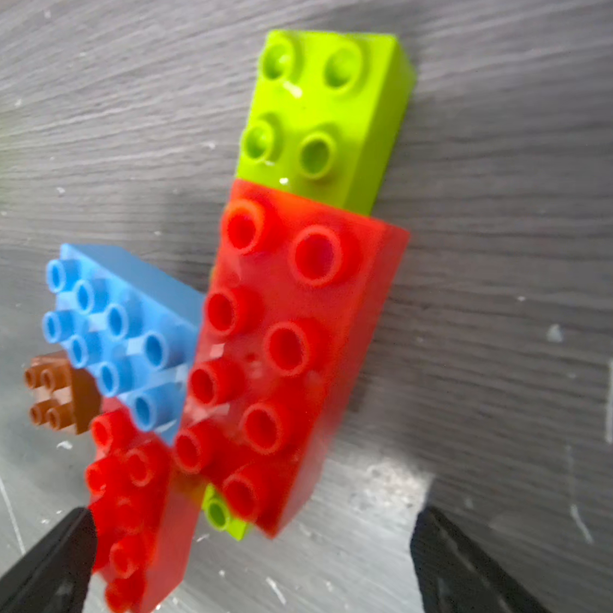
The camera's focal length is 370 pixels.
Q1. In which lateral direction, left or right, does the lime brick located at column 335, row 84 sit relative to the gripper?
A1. Right.

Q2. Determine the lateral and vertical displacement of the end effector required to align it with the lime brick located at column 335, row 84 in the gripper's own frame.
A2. Right: 0.6 inches / up: 3.7 inches.

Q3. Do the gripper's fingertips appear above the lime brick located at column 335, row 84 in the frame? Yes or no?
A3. No.

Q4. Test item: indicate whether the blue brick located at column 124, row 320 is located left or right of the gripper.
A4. Left.

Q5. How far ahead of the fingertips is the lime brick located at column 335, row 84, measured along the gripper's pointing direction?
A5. 1.1 inches.

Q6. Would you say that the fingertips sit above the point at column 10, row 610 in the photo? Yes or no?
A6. Yes.

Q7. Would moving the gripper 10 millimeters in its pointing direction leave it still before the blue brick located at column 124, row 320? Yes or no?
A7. Yes.

